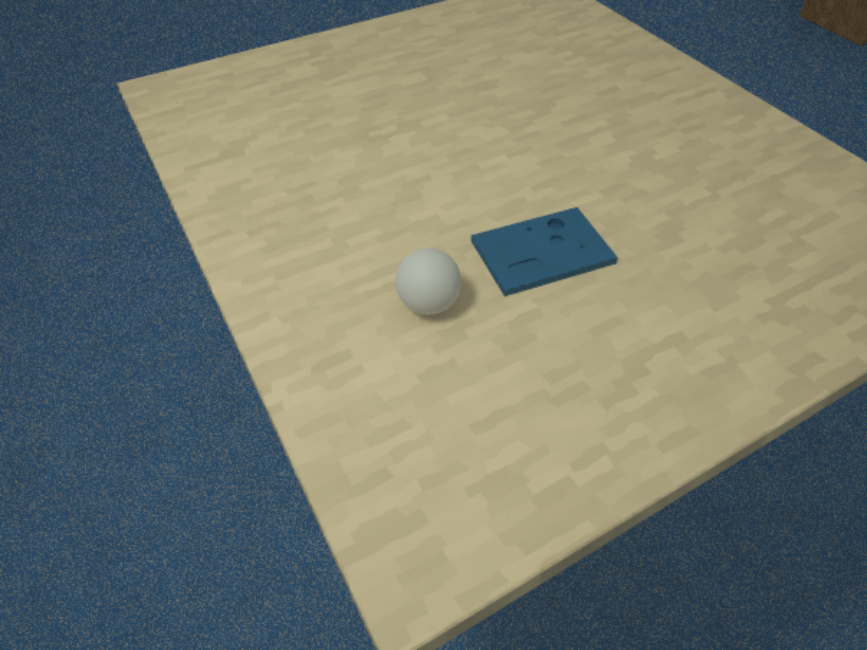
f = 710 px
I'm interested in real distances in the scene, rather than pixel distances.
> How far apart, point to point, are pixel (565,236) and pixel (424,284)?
21.6 cm
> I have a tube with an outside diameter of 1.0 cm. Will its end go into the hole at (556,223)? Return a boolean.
true
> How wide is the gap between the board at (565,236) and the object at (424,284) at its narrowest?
5.1 cm
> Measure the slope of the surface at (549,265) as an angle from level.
1 deg
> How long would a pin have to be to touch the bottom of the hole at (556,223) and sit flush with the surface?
0.8 cm
